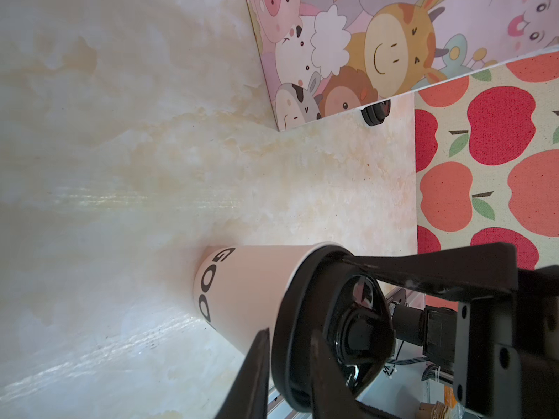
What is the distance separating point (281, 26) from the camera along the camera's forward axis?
0.218m

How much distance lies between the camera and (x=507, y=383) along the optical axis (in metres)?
0.094

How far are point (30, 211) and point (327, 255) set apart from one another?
164 mm

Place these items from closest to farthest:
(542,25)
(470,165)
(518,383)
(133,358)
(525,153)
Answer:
(518,383), (542,25), (133,358), (525,153), (470,165)

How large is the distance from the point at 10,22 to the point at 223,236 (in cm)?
17.1

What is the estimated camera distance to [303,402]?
119 mm

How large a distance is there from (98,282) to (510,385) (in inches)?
8.51

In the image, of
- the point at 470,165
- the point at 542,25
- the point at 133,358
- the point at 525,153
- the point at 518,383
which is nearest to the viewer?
the point at 518,383

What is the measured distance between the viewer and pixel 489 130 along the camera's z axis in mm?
604

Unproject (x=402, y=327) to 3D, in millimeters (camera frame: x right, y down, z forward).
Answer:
(238, 212, 456)

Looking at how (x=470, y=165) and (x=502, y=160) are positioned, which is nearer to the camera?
(x=502, y=160)

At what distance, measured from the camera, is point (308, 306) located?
0.115 m

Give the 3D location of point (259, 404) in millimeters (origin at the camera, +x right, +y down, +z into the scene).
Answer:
(-5, 51, 68)

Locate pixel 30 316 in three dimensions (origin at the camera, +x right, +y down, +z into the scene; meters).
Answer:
(-0.134, 0.054, 0.136)

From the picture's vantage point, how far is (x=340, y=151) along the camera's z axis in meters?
0.369

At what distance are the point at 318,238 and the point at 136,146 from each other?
9.19 inches

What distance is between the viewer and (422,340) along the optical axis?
43.3 cm

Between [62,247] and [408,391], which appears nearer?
[62,247]

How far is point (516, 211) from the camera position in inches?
22.55

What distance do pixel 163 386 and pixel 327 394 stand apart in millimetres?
174

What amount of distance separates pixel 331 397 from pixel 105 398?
0.171 m

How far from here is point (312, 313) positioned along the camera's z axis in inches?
4.45

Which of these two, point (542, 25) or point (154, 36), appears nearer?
point (542, 25)
